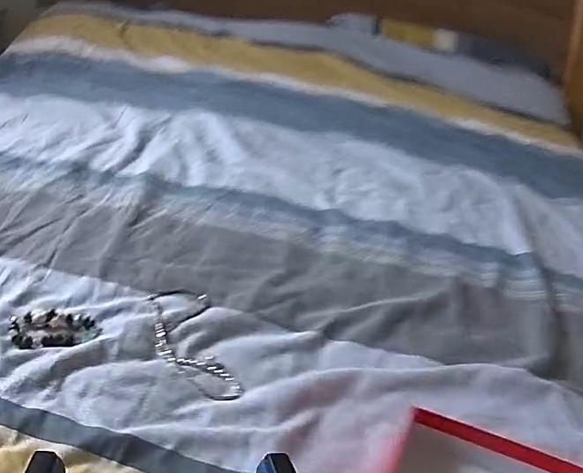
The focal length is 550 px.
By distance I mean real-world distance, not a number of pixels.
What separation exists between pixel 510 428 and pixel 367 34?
1.448m

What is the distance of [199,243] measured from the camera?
2.011ft

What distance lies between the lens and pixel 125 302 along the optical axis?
501 mm

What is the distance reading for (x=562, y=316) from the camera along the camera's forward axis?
60.1 cm

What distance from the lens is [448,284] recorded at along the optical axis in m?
0.613

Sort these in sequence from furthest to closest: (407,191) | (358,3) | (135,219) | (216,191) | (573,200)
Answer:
(358,3) > (573,200) > (407,191) > (216,191) > (135,219)

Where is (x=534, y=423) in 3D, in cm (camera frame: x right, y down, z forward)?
(22.6, 15.3, 43.6)

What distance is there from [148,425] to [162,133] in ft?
2.125

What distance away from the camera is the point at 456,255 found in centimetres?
68.0

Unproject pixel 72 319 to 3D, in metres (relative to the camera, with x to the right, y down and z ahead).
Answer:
(-0.198, 0.074, 0.465)

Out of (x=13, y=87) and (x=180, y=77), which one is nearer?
(x=13, y=87)

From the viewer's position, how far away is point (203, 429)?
15.19 inches

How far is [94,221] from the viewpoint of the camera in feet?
2.046

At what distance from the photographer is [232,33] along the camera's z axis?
5.039ft

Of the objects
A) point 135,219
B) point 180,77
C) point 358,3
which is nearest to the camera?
point 135,219

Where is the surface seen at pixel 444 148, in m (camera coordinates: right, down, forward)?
(0.316, -0.182, 1.079)

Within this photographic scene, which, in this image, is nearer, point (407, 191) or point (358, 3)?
point (407, 191)

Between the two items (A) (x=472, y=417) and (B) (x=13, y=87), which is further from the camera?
(B) (x=13, y=87)

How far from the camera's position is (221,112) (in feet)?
3.521

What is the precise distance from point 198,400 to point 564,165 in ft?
3.547

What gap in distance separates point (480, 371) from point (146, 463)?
0.308m

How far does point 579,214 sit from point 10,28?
7.206ft

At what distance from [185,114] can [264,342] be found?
66.7 cm
